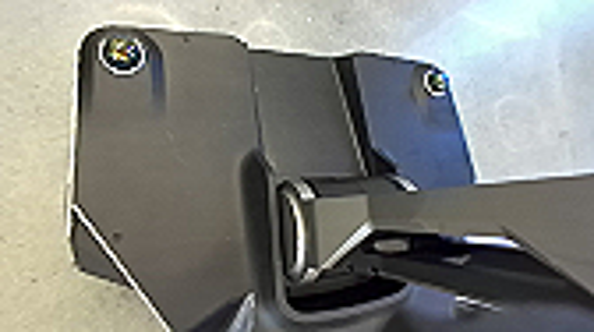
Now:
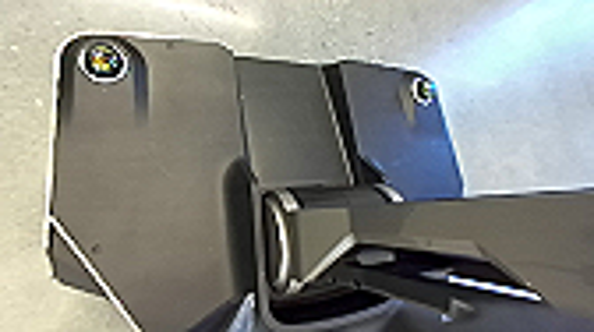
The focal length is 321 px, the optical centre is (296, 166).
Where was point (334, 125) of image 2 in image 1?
[348, 122]
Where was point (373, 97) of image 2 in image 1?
[386, 89]
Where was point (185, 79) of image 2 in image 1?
[201, 71]
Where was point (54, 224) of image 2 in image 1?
[76, 210]
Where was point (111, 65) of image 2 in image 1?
[129, 57]
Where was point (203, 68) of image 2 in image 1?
[218, 61]
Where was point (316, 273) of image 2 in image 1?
[334, 260]
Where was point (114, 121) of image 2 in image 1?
[133, 112]
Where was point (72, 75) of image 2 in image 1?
[91, 67]
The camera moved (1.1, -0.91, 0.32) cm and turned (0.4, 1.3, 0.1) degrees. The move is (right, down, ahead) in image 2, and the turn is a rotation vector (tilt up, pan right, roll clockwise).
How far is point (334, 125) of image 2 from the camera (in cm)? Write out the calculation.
Match in image 1: (348, 122)
Lens distortion: small
Corrected for the turn = (348, 122) rotated by (-0.4, -1.3, -0.1) degrees = (340, 124)
Disparity in x = 340 − 334 = 6 px, too small to triangulate
Depth by eye ≈ 57.5 cm
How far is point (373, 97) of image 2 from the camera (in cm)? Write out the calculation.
Match in image 1: (386, 89)
Lens distortion: small
Corrected for the turn = (386, 89) rotated by (-0.4, -1.3, -0.1) degrees = (378, 92)
Disparity in x = 378 − 373 = 5 px, too small to triangulate
Depth by eye ≈ 58.9 cm
